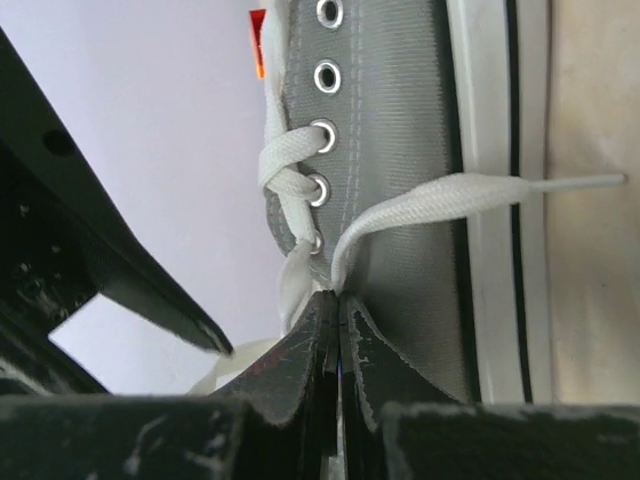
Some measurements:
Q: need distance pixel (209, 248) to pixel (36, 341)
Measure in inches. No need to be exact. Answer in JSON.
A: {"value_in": 26}
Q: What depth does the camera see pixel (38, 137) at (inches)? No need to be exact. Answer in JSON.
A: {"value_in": 6}
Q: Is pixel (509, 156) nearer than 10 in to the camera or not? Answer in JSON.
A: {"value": true}
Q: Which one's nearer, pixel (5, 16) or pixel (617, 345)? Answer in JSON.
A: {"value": "pixel (617, 345)"}
